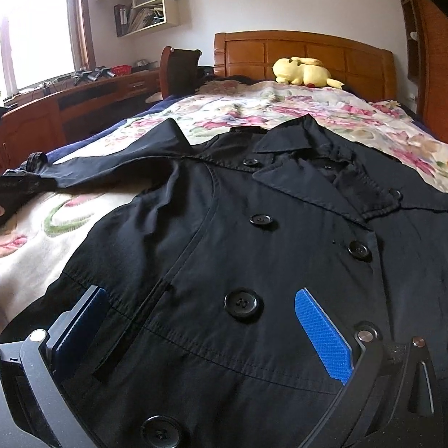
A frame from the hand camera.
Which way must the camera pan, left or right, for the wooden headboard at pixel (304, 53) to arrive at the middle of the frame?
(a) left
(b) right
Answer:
b
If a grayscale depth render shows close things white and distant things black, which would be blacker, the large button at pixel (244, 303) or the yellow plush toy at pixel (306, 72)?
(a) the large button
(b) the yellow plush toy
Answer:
b
